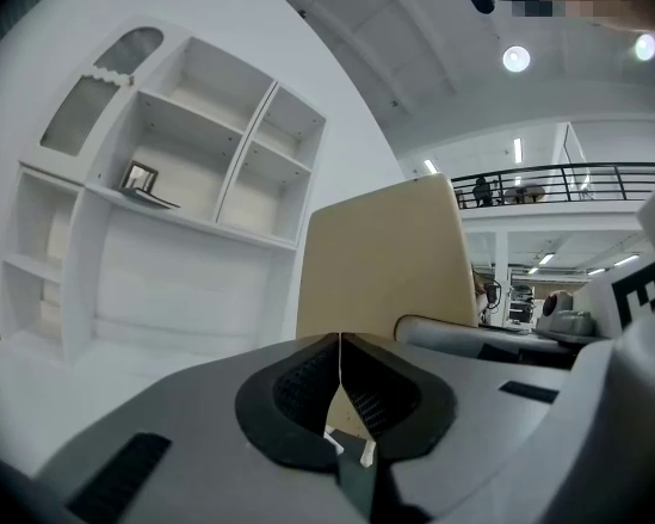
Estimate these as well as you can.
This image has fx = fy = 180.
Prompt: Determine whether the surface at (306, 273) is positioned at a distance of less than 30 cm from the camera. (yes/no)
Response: yes

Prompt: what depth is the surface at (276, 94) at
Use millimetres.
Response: around 563 mm

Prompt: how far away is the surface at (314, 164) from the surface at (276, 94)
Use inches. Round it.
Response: around 14 in

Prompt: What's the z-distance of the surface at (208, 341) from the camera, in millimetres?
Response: around 663 mm

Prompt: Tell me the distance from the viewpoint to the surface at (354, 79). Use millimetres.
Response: around 2835 mm

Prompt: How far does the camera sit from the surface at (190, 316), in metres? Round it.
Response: around 0.62 m

